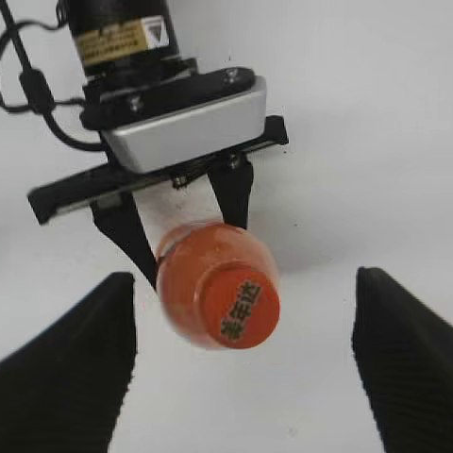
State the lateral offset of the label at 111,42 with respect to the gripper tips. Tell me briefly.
Just about 6.8 cm left.
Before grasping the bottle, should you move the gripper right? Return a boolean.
False
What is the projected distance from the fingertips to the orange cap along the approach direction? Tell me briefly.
Around 4.0 cm to go.
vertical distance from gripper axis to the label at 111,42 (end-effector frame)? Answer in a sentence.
Offset is 5.2 cm up.
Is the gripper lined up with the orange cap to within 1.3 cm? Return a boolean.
False
